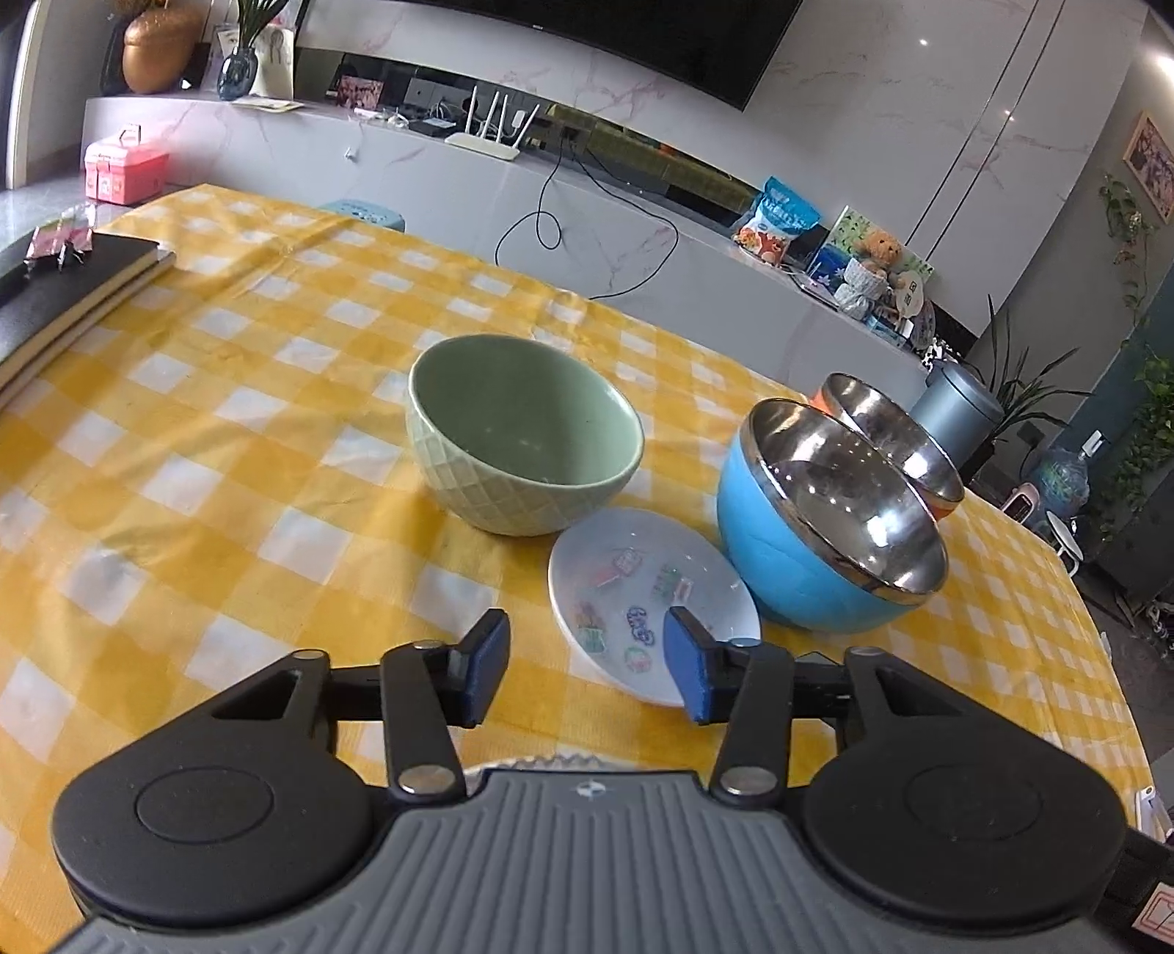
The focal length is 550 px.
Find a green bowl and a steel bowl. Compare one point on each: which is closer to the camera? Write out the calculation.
Green bowl: pixel (523, 439), depth ≈ 25.4 cm
Steel bowl: pixel (915, 455), depth ≈ 35.4 cm
Compare the depths: 25.4 < 35.4
Closer to the camera: green bowl
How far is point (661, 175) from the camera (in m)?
1.448
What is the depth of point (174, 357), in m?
0.219
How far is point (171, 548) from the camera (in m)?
0.158
